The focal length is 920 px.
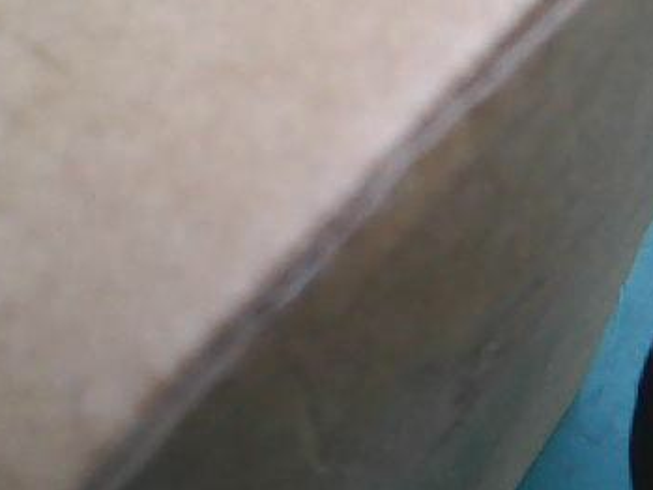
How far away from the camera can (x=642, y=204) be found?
129mm

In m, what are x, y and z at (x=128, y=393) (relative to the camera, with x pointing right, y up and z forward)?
(-0.009, -0.007, 0.045)

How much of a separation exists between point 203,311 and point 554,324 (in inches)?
3.41

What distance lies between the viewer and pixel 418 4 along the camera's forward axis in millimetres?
53

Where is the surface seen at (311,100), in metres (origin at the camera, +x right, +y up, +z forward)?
(-0.001, 0.008, 0.051)

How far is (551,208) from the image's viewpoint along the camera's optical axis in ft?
0.27

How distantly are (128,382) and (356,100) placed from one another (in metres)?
0.02

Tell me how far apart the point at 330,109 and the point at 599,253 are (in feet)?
0.26

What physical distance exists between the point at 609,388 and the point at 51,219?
8.08 inches

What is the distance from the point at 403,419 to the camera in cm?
8.3

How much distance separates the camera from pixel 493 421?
12.9cm

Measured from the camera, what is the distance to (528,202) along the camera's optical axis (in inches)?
2.92

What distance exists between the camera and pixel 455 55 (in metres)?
0.05

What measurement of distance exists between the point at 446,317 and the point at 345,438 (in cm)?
1.2

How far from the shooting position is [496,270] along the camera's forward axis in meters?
0.08

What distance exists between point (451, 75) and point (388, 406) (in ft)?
0.11

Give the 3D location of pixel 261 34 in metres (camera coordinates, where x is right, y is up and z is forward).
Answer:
(-0.004, 0.012, 0.053)

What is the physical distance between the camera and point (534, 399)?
15.3cm
